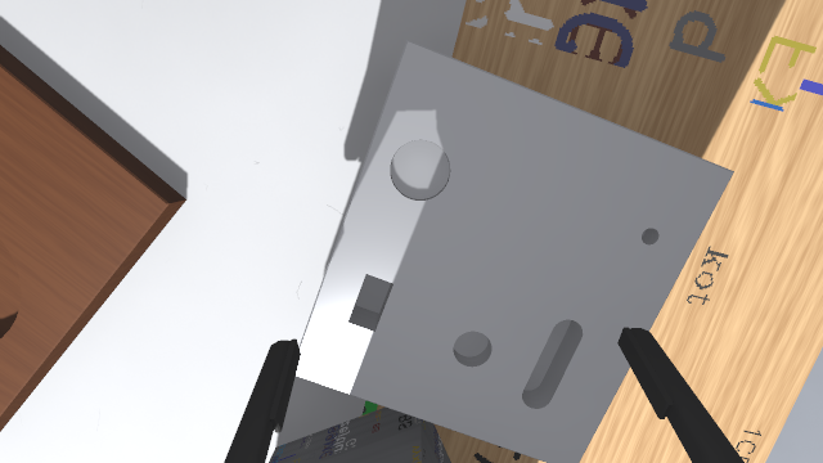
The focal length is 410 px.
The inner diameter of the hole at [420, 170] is 1.6 cm.
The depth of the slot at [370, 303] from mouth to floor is 1.3 cm.
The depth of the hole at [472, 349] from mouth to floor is 0.6 cm.
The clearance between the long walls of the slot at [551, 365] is 0.9 cm.
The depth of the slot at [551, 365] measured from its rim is 0.9 cm.
